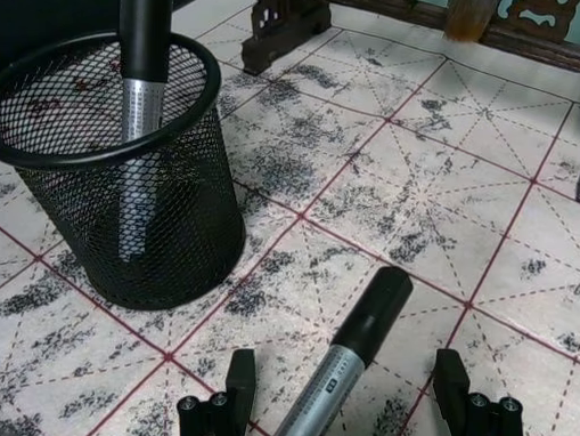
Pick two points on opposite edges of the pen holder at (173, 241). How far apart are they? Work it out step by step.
True size: about 12.7 cm
Edges: (54, 46), (231, 270)
Size in pixels = sqrt((231 - 54)^2 + (270 - 46)^2) = 285 px
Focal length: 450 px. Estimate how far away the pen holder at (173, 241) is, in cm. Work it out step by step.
Distance from the camera = focal length * true size / size in pixels = 450 * 12.7 / 285 = 20.1 cm
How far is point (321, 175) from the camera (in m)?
0.270
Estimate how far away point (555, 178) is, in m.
0.266
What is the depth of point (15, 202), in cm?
25.9
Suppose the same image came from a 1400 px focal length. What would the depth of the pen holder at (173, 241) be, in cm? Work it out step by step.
Distance from the camera = focal length * true size / size in pixels = 1400 * 12.7 / 285 = 62.4 cm
